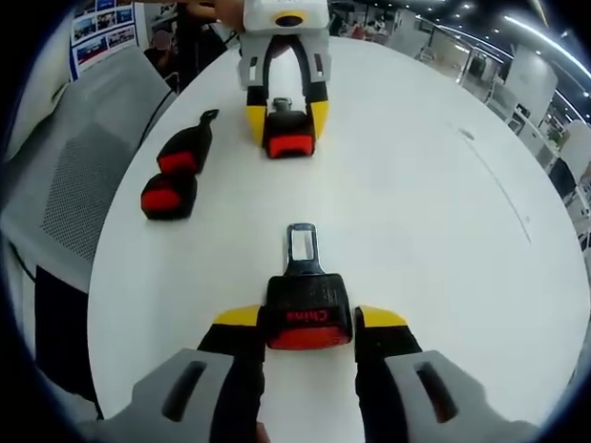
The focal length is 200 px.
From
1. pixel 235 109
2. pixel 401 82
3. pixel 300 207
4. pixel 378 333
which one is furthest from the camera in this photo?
pixel 401 82

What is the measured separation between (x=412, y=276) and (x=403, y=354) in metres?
0.102

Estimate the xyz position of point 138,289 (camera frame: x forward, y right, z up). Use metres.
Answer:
(0.130, -0.137, -0.058)

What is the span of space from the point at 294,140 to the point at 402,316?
7.43 inches

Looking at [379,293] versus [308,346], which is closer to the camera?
[308,346]

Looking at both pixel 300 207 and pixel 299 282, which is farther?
pixel 300 207

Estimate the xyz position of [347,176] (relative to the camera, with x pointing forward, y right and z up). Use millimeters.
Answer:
(206, 54, 48)

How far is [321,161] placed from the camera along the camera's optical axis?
0.217 metres

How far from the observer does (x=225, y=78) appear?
15.95 inches

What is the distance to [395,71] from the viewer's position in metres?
0.438

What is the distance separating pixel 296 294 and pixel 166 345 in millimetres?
109

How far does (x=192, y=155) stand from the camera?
0.592ft

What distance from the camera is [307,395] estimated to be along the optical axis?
0.096 meters

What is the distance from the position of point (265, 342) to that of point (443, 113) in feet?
1.785

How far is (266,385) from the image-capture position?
10.0cm

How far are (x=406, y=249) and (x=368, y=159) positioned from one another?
0.120 metres

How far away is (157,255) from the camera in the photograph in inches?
5.87

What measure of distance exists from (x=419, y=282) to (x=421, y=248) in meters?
0.033

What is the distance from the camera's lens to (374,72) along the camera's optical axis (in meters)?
0.411

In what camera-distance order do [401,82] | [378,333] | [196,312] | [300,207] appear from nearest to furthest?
[378,333] → [196,312] → [300,207] → [401,82]

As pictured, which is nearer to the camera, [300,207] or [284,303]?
[284,303]

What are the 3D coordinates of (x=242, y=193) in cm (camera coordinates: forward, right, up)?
(18.9, -5.1, 2.7)

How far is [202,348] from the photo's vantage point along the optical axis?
0.210 ft
